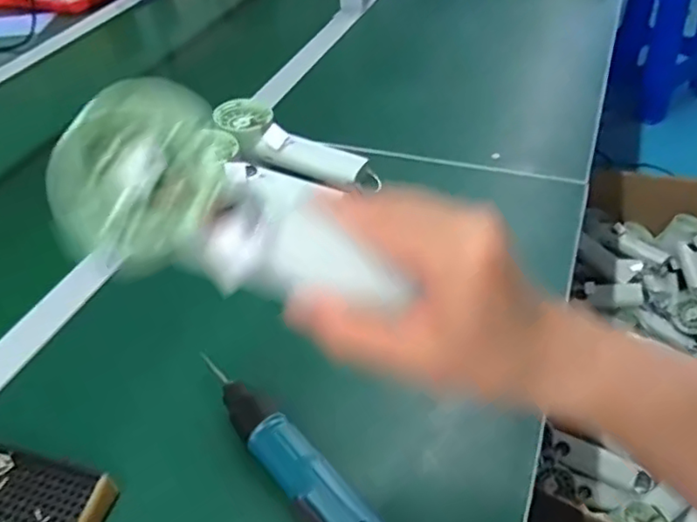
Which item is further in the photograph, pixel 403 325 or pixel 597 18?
pixel 597 18

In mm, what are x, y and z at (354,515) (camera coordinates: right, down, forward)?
(3, 146, 351)

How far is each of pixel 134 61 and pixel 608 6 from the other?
92.1 centimetres

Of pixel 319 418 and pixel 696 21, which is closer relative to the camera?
pixel 319 418

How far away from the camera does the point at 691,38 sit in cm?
231.5

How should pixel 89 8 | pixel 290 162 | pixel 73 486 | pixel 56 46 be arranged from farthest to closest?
pixel 89 8 → pixel 56 46 → pixel 290 162 → pixel 73 486

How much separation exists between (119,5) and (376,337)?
1121mm

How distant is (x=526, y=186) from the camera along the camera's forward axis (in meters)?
0.685

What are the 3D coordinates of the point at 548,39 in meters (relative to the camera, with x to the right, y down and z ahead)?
(0.418, -0.462, 1.277)

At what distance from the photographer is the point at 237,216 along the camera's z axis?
10.50 inches

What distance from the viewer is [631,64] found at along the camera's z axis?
2414mm

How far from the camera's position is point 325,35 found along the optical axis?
105.1 centimetres

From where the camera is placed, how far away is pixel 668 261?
114.2 centimetres

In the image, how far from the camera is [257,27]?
1938 millimetres

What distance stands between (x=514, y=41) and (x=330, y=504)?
1.245m

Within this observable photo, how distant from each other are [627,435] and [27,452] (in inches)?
14.79

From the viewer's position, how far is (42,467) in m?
0.408

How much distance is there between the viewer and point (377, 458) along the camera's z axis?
43.6 cm

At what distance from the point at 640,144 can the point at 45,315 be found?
6.949 ft

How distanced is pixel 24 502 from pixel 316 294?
257 millimetres

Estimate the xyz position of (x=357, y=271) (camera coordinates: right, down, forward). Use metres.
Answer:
(0.004, 0.005, 0.286)

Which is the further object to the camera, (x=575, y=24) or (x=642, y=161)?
(x=642, y=161)

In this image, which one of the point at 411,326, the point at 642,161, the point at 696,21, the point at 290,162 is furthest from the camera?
the point at 696,21
